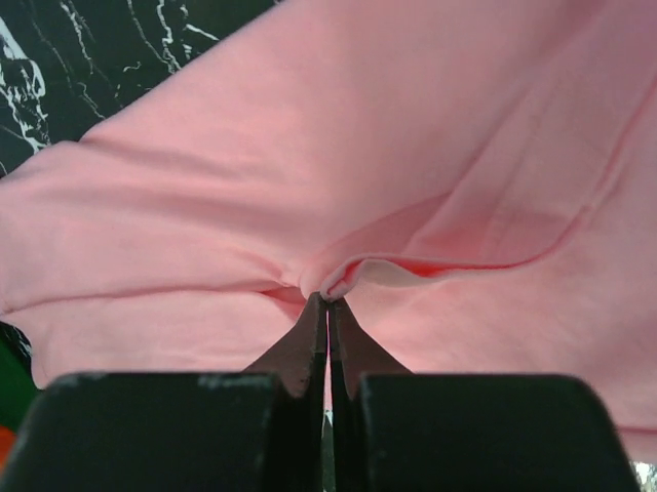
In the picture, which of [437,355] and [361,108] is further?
[437,355]

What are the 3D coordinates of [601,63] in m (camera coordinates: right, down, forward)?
(0.081, -0.057, 0.120)

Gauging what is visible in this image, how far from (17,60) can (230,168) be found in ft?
0.535

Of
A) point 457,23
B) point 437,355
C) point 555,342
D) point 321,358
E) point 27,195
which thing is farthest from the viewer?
point 27,195

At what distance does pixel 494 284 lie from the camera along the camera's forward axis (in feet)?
0.522

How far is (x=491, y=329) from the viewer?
16.5 cm

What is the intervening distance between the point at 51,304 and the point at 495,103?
0.405 m

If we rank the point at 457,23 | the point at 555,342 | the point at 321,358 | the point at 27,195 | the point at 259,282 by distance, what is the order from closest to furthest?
the point at 321,358 < the point at 457,23 < the point at 555,342 < the point at 259,282 < the point at 27,195

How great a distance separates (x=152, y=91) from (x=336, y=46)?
4.11 inches

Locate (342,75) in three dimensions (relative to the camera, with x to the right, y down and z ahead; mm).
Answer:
(4, -69, 158)

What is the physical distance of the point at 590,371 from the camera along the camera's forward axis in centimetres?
14.9

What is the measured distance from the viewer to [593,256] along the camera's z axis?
0.140 m

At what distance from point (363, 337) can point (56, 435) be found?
0.248 feet

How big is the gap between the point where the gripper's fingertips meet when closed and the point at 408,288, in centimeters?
4.3

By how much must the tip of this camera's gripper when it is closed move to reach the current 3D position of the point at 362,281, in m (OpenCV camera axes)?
(0.015, -0.006, 0.025)

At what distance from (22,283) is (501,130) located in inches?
17.13

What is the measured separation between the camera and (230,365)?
0.282 metres

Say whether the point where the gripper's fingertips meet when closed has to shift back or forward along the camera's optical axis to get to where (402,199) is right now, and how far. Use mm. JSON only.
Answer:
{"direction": "forward", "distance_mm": 21}

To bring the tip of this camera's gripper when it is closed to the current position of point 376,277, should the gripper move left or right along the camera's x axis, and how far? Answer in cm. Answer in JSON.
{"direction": "right", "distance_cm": 2.0}

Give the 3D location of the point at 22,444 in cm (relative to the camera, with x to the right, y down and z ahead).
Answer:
(-2.4, 1.5, 3.1)

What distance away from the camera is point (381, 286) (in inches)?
6.94

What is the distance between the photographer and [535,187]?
0.461 ft

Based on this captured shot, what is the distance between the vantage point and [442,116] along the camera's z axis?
0.148m

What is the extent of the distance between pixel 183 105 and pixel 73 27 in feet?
0.263

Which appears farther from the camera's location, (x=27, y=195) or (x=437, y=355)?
(x=27, y=195)

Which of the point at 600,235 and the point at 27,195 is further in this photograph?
the point at 27,195

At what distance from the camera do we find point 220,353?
279mm
